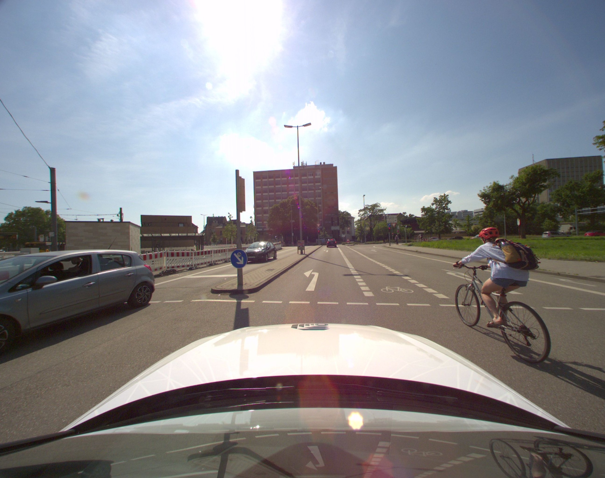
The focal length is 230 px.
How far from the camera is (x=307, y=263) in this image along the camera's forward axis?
14.2m

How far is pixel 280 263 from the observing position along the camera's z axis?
13.4m

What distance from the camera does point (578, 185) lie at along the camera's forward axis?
6866cm

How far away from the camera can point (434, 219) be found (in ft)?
239

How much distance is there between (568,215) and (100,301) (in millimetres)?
114120

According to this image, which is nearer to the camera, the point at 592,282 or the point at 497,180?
the point at 592,282

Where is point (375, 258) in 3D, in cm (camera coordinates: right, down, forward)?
(509, 155, 1680)

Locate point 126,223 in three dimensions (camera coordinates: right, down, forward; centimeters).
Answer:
(-1064, -83, 1338)

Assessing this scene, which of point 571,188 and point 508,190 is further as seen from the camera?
point 571,188

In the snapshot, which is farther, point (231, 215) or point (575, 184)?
point (575, 184)

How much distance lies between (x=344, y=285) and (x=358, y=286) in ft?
1.40

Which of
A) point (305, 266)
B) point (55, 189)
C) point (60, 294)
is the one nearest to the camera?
point (60, 294)

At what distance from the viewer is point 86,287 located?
430 centimetres

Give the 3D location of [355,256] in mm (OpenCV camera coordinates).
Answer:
(4067, 1593, 18966)

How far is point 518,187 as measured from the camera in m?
33.1

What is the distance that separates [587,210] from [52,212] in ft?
330

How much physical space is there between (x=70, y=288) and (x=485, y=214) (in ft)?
315

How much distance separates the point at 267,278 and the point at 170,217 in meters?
47.6

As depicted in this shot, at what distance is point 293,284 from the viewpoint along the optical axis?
25.1 ft

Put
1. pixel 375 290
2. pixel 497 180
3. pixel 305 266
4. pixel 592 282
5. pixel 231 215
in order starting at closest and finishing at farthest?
1. pixel 375 290
2. pixel 592 282
3. pixel 305 266
4. pixel 231 215
5. pixel 497 180

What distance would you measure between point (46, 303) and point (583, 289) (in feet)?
40.4

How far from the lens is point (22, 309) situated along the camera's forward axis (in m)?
3.47

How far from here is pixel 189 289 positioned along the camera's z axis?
7.42 m
